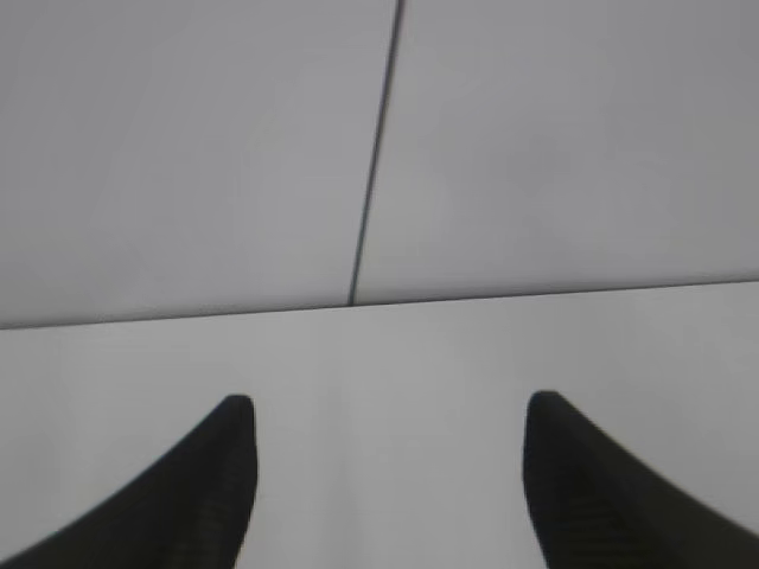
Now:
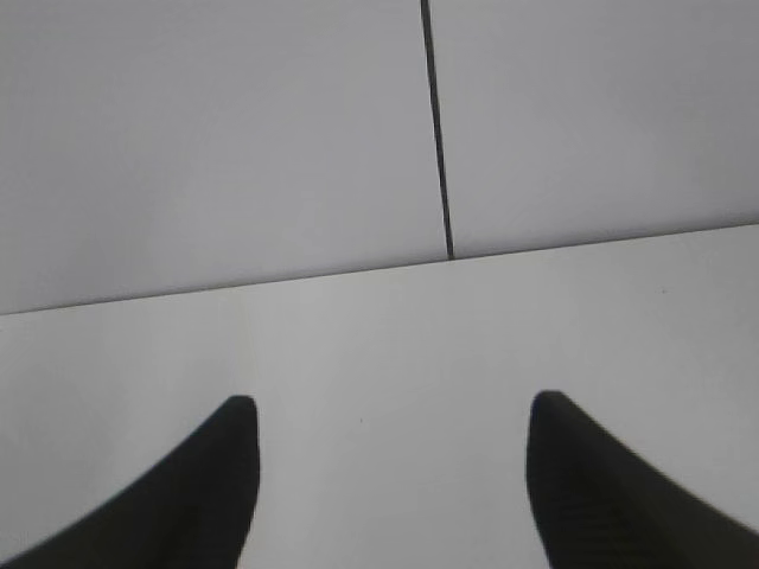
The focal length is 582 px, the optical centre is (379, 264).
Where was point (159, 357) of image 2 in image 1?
out of view
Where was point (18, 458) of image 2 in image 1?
out of view
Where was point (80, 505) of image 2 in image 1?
out of view
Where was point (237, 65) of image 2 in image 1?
[130, 63]
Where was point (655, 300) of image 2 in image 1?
[539, 363]
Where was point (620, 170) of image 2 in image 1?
[519, 233]
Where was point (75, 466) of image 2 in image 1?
out of view
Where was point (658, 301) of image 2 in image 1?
[542, 364]
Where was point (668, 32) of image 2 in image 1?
[594, 110]
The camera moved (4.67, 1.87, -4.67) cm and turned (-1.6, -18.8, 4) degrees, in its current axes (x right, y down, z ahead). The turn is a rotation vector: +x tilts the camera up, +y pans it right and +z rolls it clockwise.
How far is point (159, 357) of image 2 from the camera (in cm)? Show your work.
Match in image 1: out of view, so can't triangulate
Estimated depth: about 39.4 cm
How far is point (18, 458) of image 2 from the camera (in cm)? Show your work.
Match in image 1: out of view, so can't triangulate
Estimated depth: about 36.4 cm
